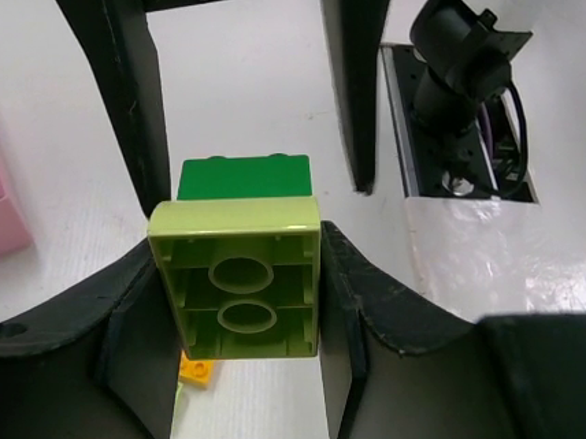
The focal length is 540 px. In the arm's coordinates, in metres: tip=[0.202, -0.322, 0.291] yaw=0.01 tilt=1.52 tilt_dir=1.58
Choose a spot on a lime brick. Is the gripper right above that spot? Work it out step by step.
Lime brick: pixel (234, 281)
Spot straight below the gripper: (248, 229)
Offset right in the picture ≈ -0.003 m
Offset up in the picture ≈ -0.025 m
Picture right, in the arm's axes = (cos(yaw), sin(yaw)) = (cos(0.01), sin(0.01)) = (1.000, 0.010)
Picture up, in the arm's axes = (-sin(yaw), cos(yaw)) = (-0.010, 1.000)
Move = offset right · picture right + offset up · picture up = -0.003 · (1.000, 0.010) + (-0.025) · (-0.010, 1.000) = (-0.003, -0.025) m
Target = tip + move = (0.202, -0.322) + (-0.003, -0.025) = (0.199, -0.347) m
Distance to move = √((-0.003)² + (-0.025)²) = 0.025 m
Lined up (within 0.02 m)? 0.025 ≥ 0.02, so no
